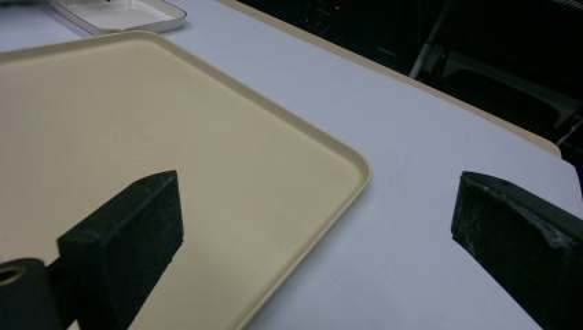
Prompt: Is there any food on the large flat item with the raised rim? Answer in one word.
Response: No

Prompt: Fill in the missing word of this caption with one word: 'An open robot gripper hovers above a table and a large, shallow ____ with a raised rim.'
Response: Tray

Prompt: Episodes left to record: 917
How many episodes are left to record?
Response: There are 917 episodes left to record.

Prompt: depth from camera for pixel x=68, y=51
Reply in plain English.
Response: About 14.0 inches from the camera.

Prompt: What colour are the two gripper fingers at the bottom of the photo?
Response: Black or very dark

